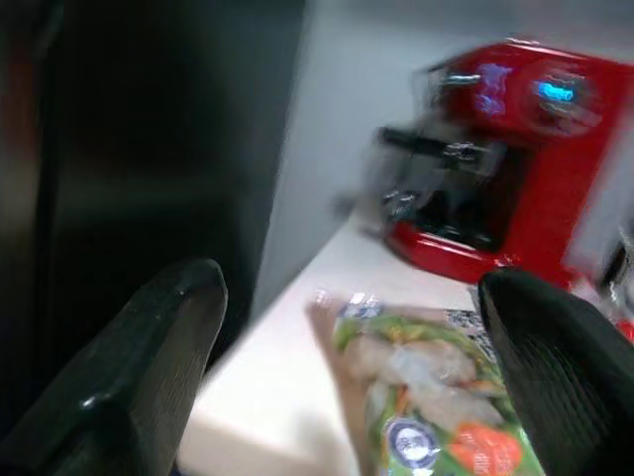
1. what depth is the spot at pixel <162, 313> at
2.7 inches or so.
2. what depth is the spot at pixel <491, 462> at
7.0 inches or so.
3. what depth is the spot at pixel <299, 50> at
27.9 inches or so.
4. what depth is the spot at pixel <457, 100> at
19.0 inches or so.
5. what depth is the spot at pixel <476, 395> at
8.6 inches or so.
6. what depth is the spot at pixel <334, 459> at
7.3 inches or so.
